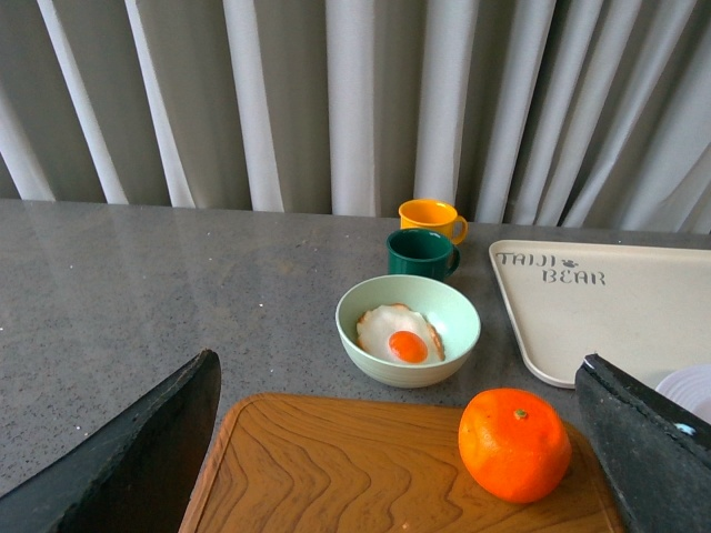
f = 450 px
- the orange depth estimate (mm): 274
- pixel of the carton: Can't see any carton
